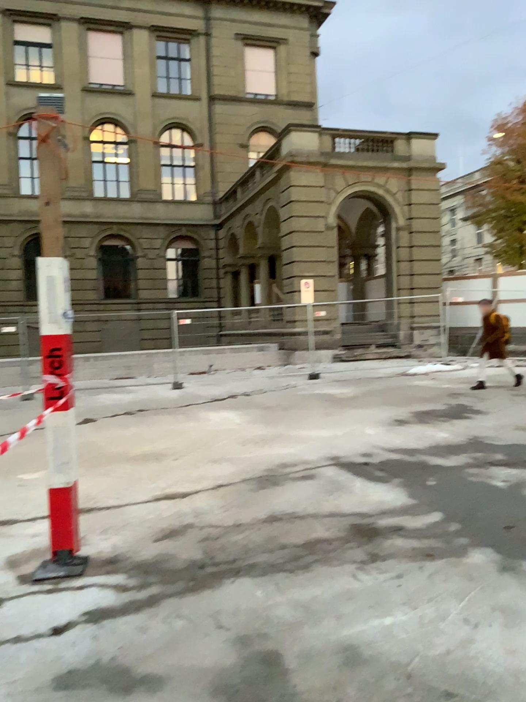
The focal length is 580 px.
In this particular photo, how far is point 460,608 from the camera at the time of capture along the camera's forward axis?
9.47 ft

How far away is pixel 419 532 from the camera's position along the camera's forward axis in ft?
12.9

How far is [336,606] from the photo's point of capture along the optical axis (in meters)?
2.99

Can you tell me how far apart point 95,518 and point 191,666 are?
2326 mm

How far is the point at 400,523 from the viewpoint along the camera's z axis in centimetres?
411

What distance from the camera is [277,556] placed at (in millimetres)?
3689

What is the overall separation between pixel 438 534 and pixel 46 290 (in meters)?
3.03

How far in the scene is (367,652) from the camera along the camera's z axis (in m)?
2.56

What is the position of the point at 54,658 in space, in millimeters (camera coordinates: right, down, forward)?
(-954, 1449, 2682)

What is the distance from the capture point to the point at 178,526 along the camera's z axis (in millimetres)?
4371

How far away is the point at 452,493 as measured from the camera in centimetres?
464

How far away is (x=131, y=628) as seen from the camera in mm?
2906

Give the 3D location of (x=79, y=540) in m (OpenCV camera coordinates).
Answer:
(-1.31, 1.42, 4.19)

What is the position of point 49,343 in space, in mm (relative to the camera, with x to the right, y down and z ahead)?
(-1393, -3, 3816)
